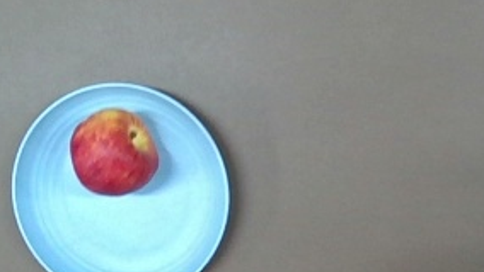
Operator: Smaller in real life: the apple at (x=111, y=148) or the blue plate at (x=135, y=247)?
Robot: apple
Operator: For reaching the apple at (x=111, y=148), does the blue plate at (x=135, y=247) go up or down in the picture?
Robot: up
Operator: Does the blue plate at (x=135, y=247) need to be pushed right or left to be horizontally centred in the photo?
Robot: right
